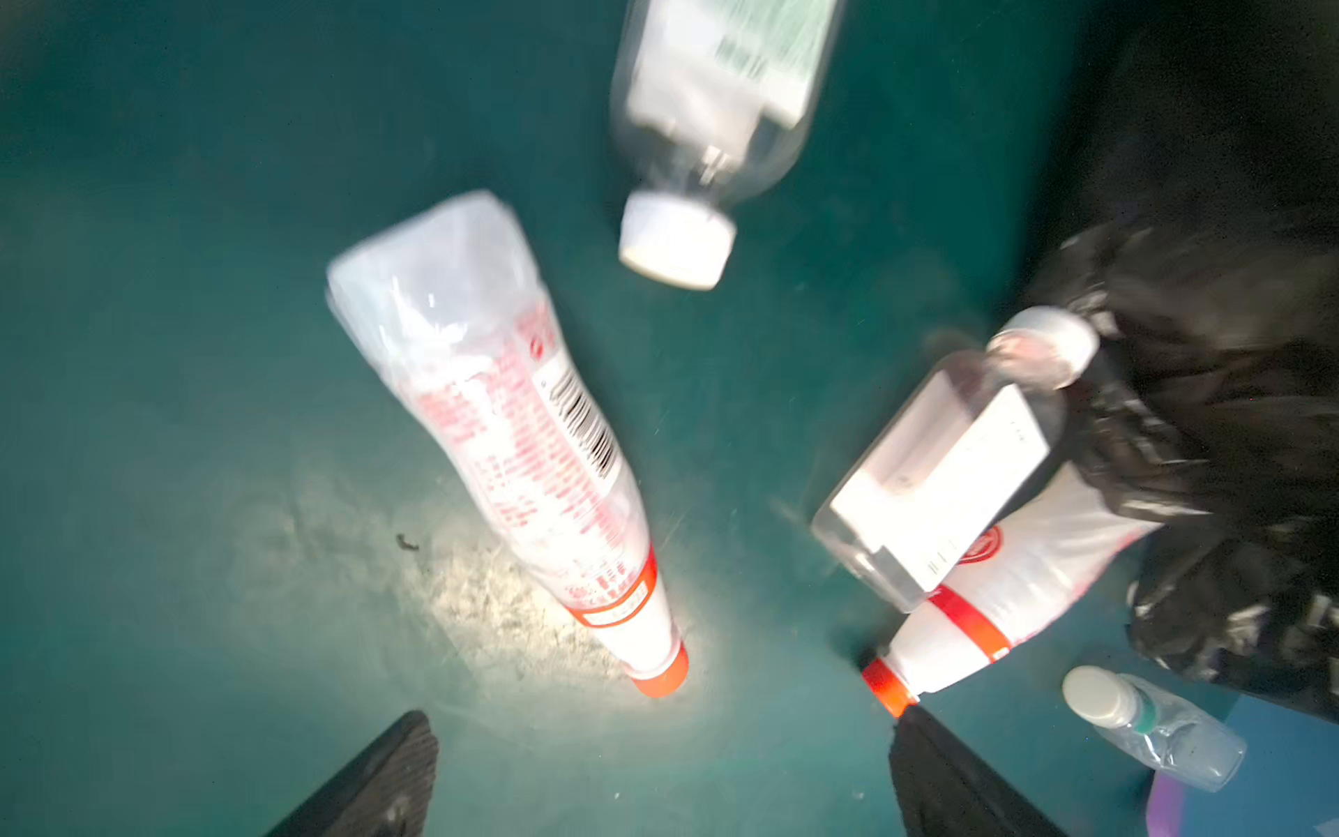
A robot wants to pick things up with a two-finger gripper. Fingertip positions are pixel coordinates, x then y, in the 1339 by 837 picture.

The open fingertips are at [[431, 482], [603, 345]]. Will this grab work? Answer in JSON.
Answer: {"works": true}

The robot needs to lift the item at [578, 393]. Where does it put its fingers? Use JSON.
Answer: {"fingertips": [[497, 555], [651, 454]]}

